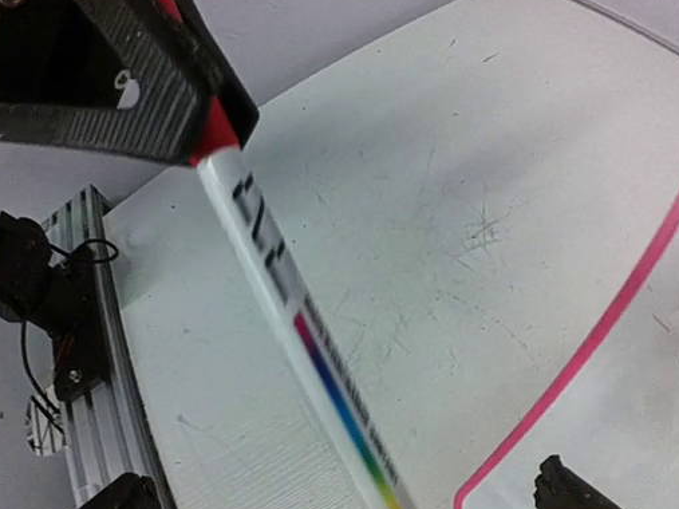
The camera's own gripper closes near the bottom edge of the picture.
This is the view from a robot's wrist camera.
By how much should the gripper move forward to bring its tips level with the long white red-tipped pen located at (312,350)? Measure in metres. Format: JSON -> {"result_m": 0.011}
